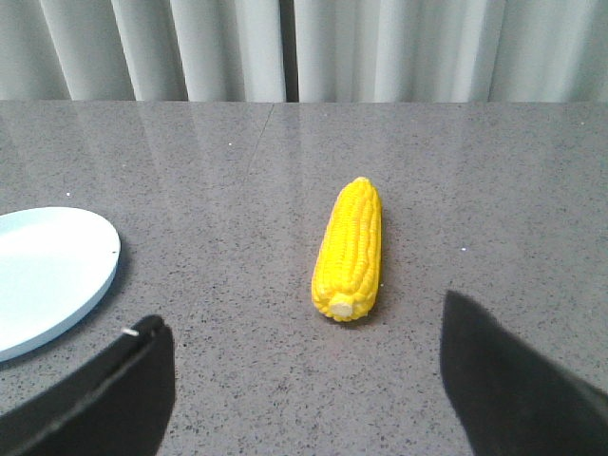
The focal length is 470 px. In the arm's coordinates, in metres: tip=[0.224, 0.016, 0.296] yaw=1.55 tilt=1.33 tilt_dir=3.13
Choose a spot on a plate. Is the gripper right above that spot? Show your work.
Plate: at (60, 252)
Where the gripper would land: below the picture
Offset right in the picture: about -0.243 m
Offset up in the picture: about 0.268 m
Picture right, in the arm's axes = (cos(yaw), sin(yaw)) = (cos(1.55), sin(1.55)) = (0.021, 1.000)
Picture up, in the arm's axes = (-sin(yaw), cos(yaw)) = (-1.000, 0.021)
Move = offset right * picture right + offset up * picture up = -0.243 * (0.021, 1.000) + 0.268 * (-1.000, 0.021) = (-0.273, -0.237) m
Target = tip + move = (0.224, 0.016) + (-0.273, -0.237) = (-0.049, -0.221) m
Distance to move = sqrt((-0.273)^2 + (-0.237)^2) = 0.362 m
Lined up (within 0.02 m)? 0.362 >= 0.02, so no
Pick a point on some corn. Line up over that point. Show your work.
Corn: at (347, 268)
Where the gripper would land: below the picture
Offset right in the picture: about 0.020 m
Offset up in the picture: about 0.186 m
Picture right, in the arm's axes = (cos(yaw), sin(yaw)) = (cos(1.55), sin(1.55)) = (0.021, 1.000)
Picture up, in the arm's axes = (-sin(yaw), cos(yaw)) = (-1.000, 0.021)
Move = offset right * picture right + offset up * picture up = 0.020 * (0.021, 1.000) + 0.186 * (-1.000, 0.021) = (-0.186, 0.024) m
Target = tip + move = (0.224, 0.016) + (-0.186, 0.024) = (0.038, 0.040) m
Distance to move = sqrt((-0.186)^2 + 0.024^2) = 0.188 m
Lined up already (within 0.02 m)? 0.188 >= 0.02, so no
